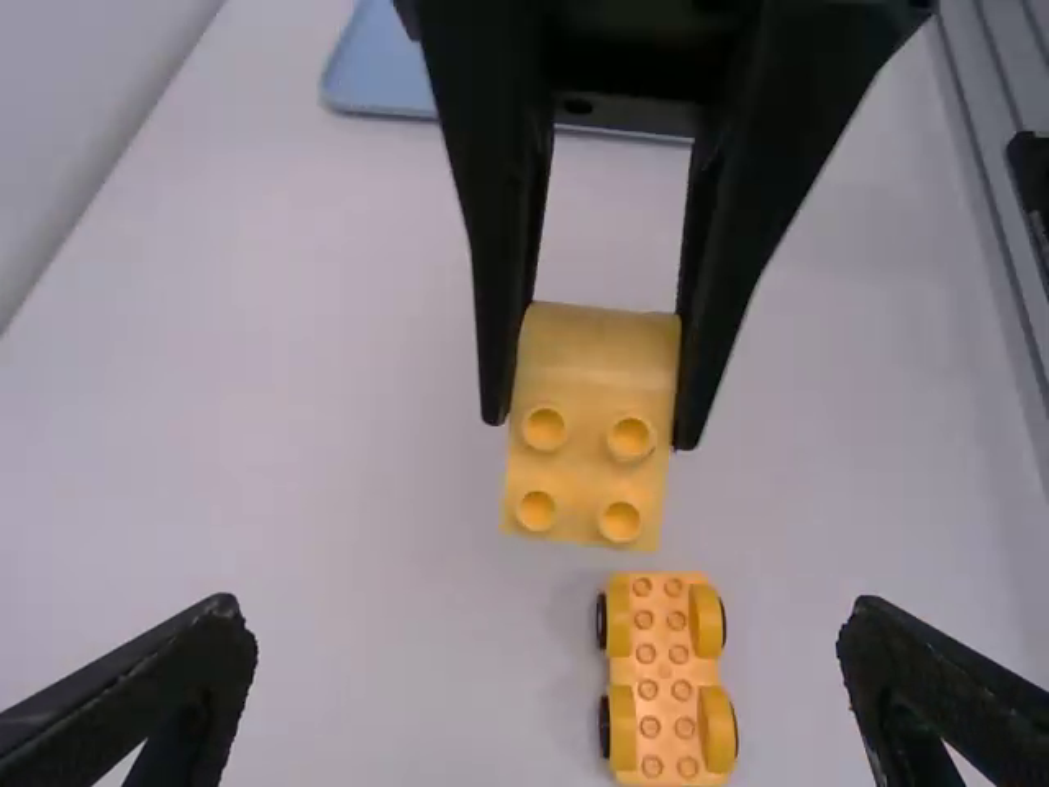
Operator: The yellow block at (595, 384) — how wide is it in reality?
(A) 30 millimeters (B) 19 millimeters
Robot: (A) 30 millimeters
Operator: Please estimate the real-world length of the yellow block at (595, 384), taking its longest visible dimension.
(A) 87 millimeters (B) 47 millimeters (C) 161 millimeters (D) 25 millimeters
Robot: (B) 47 millimeters
